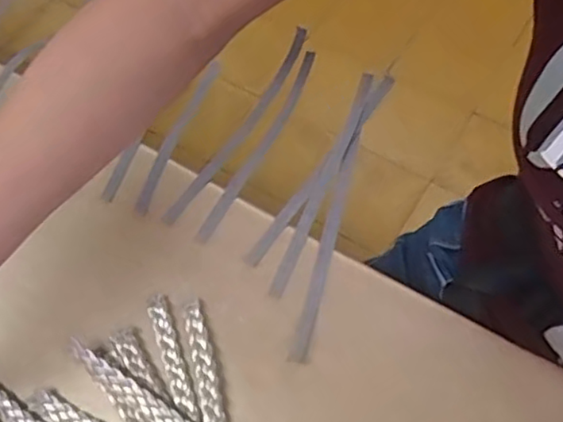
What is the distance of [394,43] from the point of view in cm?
134.3

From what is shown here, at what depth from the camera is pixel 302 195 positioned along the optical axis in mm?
421

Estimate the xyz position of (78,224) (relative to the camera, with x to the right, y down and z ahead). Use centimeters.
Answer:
(-13.3, 0.9, 40.7)

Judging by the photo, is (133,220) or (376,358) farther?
(133,220)

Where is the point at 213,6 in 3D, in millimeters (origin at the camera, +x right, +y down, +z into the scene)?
(-36, -106, 331)

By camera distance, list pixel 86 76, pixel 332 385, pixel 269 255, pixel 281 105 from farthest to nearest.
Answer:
pixel 281 105
pixel 269 255
pixel 332 385
pixel 86 76

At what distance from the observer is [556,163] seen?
0.835 ft

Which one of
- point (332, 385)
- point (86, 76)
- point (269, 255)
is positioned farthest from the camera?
point (269, 255)

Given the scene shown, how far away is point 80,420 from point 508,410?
0.776 ft

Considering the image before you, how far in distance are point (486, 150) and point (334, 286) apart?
953mm

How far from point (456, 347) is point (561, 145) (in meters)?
0.161

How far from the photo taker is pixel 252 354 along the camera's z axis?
36.9cm

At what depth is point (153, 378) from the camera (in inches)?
14.03

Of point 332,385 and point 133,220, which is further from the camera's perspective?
point 133,220

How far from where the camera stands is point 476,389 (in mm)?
364

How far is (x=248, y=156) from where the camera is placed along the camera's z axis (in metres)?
0.433

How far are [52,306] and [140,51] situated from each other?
0.168 metres

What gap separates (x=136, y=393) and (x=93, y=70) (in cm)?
17.5

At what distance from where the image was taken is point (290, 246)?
0.402 metres

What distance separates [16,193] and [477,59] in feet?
3.960

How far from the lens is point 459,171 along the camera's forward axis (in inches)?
49.02

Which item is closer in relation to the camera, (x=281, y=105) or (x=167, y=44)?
(x=167, y=44)

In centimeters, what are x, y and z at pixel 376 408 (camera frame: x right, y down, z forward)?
(5.2, 10.9, 35.7)
